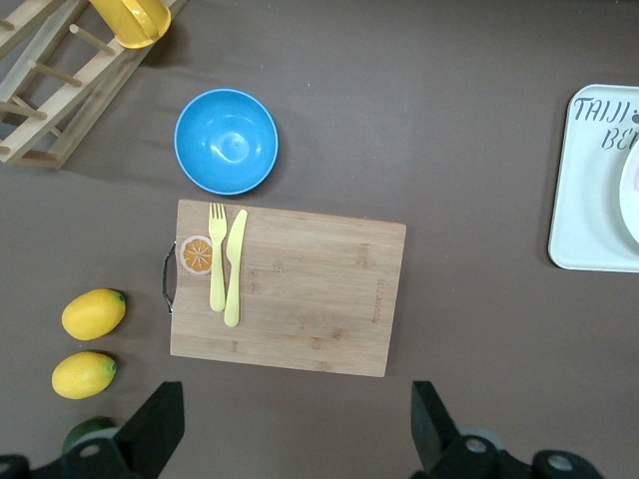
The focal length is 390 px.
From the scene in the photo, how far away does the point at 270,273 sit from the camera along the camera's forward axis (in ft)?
1.859

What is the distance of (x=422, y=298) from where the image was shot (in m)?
0.588

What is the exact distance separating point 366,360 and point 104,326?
38.3 centimetres

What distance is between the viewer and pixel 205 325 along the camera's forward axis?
57.7 centimetres

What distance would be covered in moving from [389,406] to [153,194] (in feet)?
1.598

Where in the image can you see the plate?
[631,190]

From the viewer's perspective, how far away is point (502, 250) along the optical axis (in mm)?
579

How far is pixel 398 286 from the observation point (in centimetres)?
58.5

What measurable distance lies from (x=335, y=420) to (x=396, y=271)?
26.1 cm

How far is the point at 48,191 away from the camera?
0.558 m

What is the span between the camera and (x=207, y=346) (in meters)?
0.582

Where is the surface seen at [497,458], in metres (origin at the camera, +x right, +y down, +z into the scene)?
(0.046, 0.056, 0.100)

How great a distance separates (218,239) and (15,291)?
32.5cm

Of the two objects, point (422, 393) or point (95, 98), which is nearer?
point (422, 393)

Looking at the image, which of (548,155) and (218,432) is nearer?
(548,155)

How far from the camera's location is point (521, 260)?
0.581 meters

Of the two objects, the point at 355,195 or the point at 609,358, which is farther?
the point at 609,358

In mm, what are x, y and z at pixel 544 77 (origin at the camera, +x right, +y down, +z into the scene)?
(314, -236, 543)
